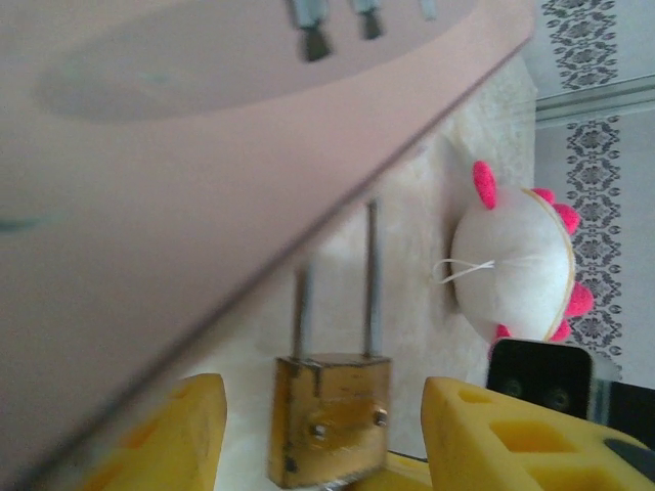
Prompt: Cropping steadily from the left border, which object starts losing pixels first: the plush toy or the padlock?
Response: the padlock

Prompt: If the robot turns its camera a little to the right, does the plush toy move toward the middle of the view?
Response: yes

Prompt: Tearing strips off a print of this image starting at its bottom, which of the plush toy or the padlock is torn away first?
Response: the padlock

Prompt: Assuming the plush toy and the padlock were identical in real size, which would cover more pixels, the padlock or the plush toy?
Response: the padlock

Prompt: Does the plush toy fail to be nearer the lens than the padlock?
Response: yes

